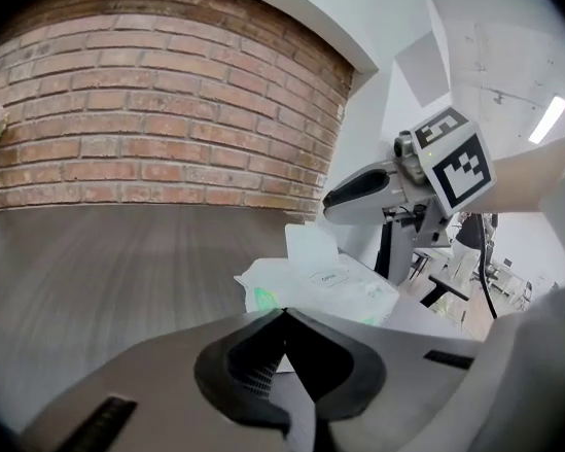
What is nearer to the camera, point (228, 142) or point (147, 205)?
point (147, 205)

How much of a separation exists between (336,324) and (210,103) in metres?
0.52

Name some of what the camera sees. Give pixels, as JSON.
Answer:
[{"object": "pack", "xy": [337, 286]}]

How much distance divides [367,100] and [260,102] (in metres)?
0.43

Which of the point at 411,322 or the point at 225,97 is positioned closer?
the point at 411,322

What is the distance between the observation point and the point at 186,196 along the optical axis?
40.7 centimetres

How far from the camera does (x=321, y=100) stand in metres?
0.49

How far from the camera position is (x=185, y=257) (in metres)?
0.21

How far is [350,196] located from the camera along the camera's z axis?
214mm

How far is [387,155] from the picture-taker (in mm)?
520

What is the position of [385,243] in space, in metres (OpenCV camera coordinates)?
(0.304, 0.051, 0.407)

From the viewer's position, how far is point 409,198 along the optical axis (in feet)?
0.44

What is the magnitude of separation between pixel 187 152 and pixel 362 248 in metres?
0.71

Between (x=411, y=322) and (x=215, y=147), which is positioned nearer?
(x=411, y=322)

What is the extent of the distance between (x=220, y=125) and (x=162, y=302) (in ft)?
1.46

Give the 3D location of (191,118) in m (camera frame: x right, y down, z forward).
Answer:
(-0.240, -0.286, 0.331)

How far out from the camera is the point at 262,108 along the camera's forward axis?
0.41 metres

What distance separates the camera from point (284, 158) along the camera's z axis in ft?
1.72
